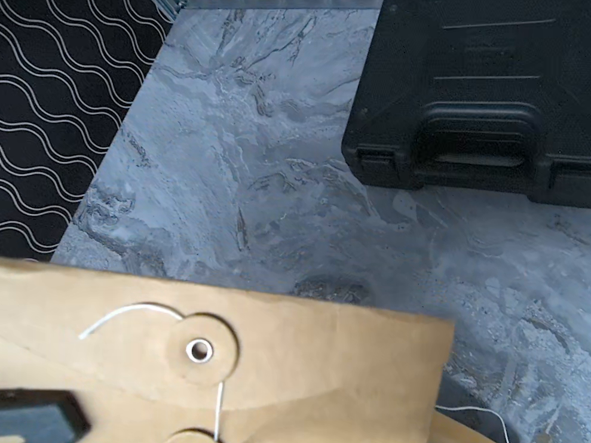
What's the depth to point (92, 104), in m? 0.700
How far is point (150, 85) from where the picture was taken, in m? 0.667
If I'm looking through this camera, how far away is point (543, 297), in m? 0.296
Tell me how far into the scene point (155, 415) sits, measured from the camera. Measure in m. 0.144
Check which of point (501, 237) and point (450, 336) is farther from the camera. point (501, 237)
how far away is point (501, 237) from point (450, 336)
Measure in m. 0.239
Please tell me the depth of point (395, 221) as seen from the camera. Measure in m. 0.386
